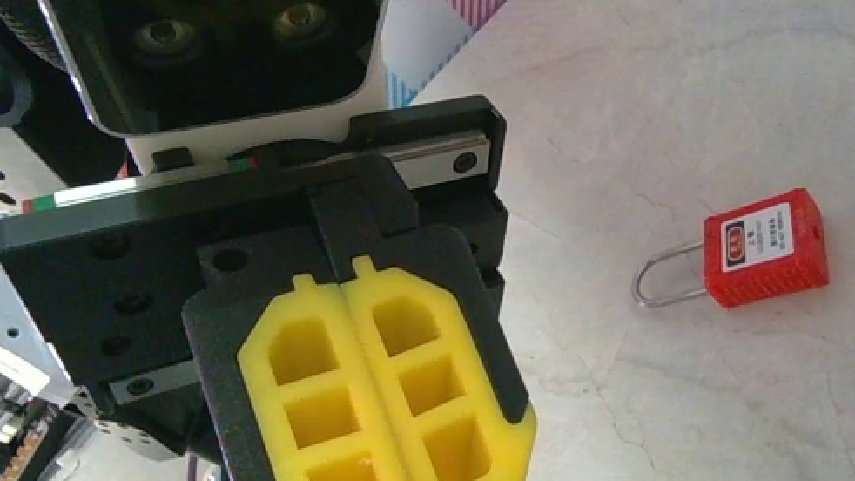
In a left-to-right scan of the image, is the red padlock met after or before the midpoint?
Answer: after
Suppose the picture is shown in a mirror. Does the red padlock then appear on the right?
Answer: no
